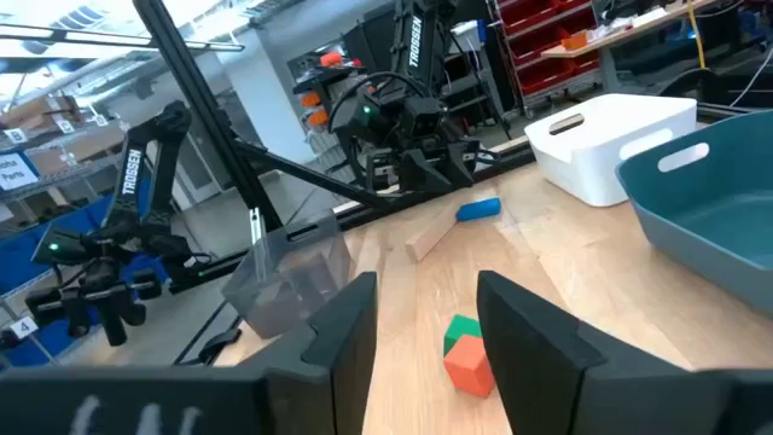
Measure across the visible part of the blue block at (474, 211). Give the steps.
True span ≈ 6.5 cm
Opposite edges: (457, 215), (501, 205)
Span in pixels = sqrt((501 - 457)^2 + (215 - 205)^2) = 45 px
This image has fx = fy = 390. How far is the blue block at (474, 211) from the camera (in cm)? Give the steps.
Depth = focal length * true span / span in pixels = 390 * 6.5 / 45 = 56.3 cm
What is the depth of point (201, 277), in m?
0.831
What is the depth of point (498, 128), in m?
3.861
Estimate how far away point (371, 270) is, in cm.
55.8
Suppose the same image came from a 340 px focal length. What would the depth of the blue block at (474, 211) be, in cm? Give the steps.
Depth = focal length * true span / span in pixels = 340 * 6.5 / 45 = 49.1 cm
